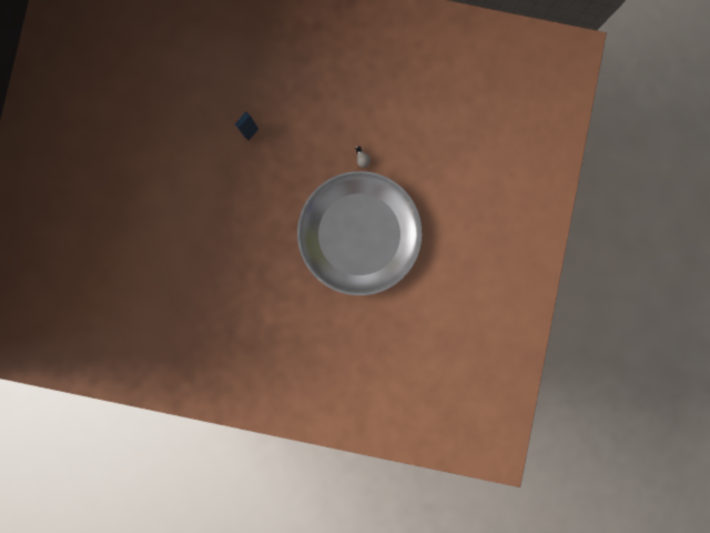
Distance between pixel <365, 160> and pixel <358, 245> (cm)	15
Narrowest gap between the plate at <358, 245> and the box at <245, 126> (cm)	16
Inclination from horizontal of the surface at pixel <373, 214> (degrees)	0
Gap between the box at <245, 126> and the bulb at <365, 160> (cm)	18
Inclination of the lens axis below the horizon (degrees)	88
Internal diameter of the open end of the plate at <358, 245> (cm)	21
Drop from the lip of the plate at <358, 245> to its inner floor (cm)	2
